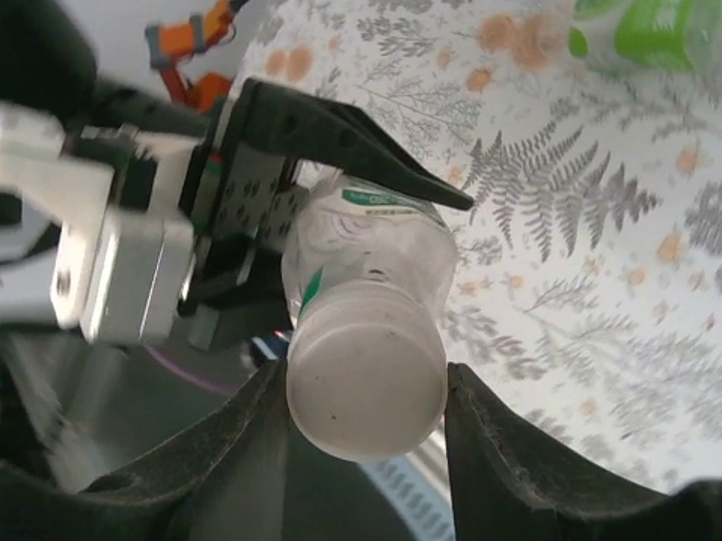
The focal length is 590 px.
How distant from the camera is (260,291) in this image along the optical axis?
257 mm

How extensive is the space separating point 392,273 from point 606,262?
28.3 cm

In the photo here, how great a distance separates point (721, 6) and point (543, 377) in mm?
269

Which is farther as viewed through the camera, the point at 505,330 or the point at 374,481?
the point at 374,481

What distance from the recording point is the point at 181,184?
0.218 meters

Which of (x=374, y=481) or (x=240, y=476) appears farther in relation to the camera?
(x=374, y=481)

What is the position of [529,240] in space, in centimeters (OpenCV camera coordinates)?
(12.8, -2.3, 44.8)

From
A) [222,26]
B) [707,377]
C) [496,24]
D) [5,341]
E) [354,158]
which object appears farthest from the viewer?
[5,341]

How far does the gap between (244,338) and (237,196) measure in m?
0.060

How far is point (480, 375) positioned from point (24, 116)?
1.237ft

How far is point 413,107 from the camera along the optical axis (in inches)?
21.21

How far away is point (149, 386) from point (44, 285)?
0.343 meters

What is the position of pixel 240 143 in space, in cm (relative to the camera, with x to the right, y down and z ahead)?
(-4.3, -4.5, 21.4)

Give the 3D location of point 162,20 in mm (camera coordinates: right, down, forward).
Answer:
(-232, -292, 711)

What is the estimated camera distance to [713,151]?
0.370 m

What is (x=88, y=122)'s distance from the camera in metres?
0.248

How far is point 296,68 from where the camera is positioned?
2.156 feet

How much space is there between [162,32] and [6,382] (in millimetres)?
836

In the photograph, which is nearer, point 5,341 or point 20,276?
point 20,276

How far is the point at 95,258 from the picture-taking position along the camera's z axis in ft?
0.571

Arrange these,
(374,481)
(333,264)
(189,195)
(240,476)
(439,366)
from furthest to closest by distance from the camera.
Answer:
(374,481)
(189,195)
(333,264)
(439,366)
(240,476)

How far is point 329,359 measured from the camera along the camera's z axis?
14.0cm

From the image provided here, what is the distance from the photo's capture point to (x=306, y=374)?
5.53 inches
